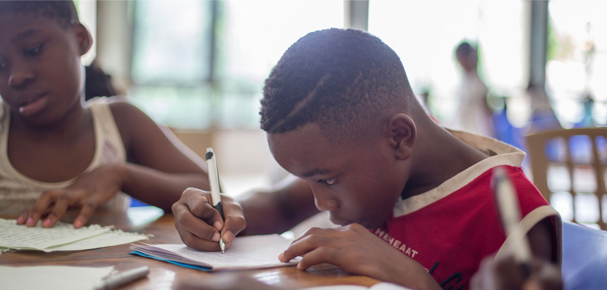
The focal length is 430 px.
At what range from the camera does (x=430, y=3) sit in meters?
5.75

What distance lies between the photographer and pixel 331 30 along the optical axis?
797 mm

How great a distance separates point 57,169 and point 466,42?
12.4 feet

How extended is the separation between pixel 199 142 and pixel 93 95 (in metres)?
3.58

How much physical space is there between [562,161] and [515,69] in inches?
213

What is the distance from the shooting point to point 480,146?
3.05 ft

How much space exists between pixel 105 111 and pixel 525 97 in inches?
239

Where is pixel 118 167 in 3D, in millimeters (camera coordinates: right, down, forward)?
(-450, 56, 1043)

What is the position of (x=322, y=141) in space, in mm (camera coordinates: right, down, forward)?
(33, -6, 743)

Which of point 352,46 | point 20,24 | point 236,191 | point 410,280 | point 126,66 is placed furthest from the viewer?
point 126,66

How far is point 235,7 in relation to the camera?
5.48 m

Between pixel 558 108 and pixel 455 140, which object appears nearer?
pixel 455 140

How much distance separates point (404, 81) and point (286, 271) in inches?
17.0

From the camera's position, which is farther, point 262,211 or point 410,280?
point 262,211

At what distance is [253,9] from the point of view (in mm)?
5574

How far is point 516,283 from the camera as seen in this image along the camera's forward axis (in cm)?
33

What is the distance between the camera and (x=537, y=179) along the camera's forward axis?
46.8 inches

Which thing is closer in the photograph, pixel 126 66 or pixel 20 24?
pixel 20 24

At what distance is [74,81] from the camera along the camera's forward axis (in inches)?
41.9

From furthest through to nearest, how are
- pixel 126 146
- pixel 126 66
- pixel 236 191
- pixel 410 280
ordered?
pixel 126 66
pixel 236 191
pixel 126 146
pixel 410 280

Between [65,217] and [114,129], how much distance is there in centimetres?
36

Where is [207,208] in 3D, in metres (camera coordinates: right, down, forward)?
(-0.17, 0.11, 0.76)

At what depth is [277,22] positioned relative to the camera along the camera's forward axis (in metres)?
5.61
